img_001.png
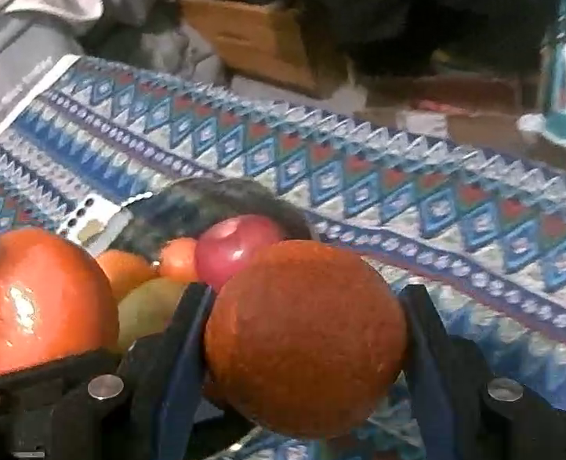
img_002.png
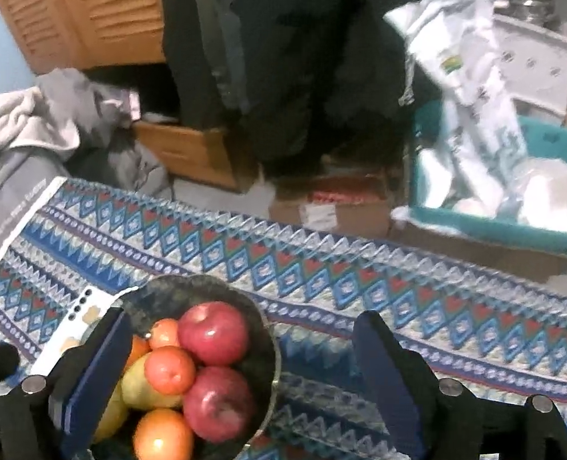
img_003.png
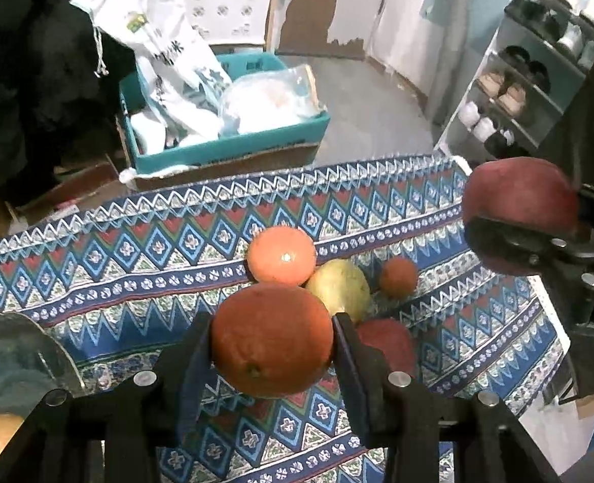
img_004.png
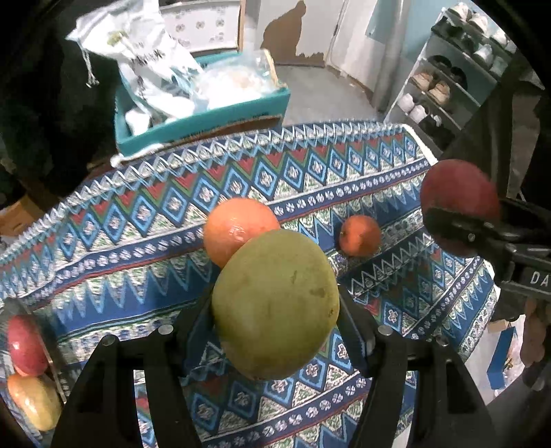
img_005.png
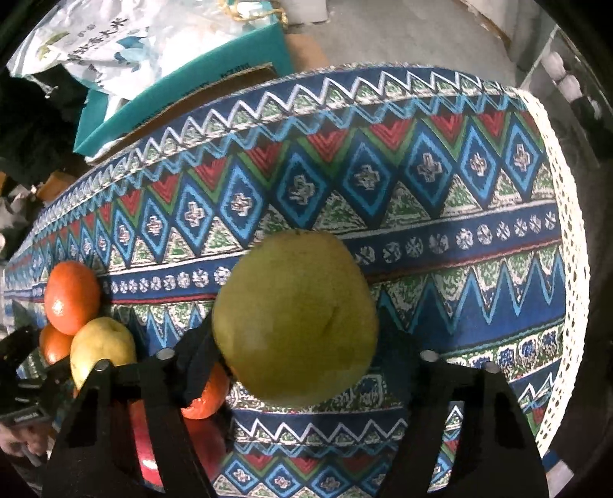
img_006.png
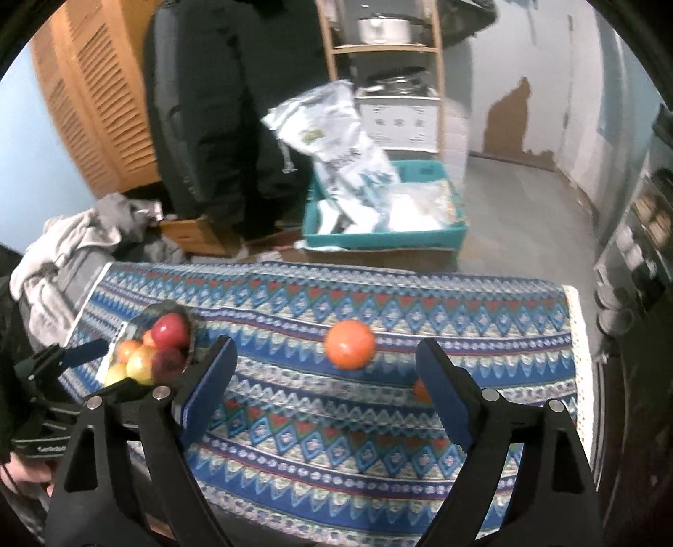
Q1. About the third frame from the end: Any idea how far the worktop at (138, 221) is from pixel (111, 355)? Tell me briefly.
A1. They're about 6.8 inches apart.

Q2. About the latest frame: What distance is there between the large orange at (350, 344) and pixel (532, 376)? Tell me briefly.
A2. Around 11.0 inches, point to point.

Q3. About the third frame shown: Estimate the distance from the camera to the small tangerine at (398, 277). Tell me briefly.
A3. The camera is 13.1 inches from the small tangerine at (398, 277).

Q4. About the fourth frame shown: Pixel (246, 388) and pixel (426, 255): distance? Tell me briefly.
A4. Close to 10.9 inches.

